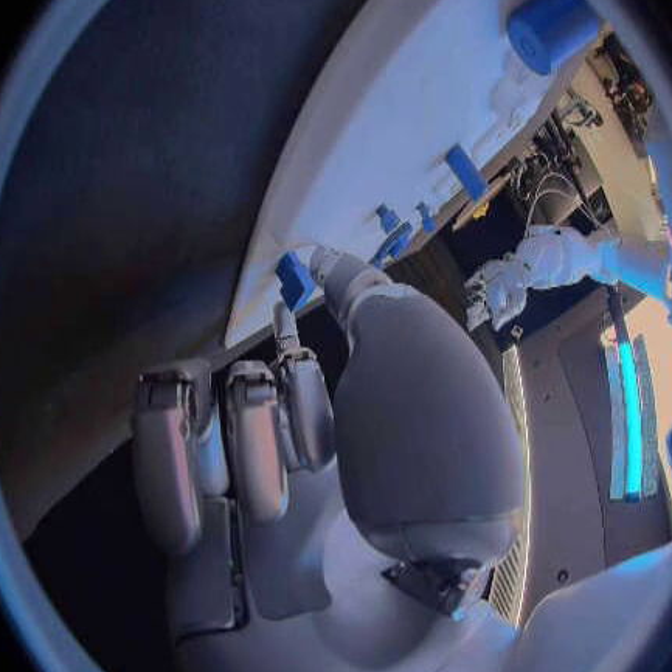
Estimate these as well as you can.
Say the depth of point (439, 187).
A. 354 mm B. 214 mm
B. 214 mm
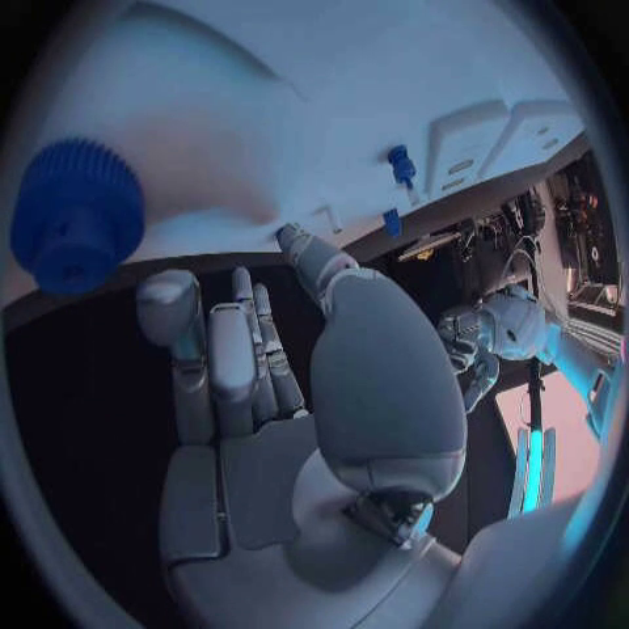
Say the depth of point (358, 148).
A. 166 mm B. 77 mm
B. 77 mm
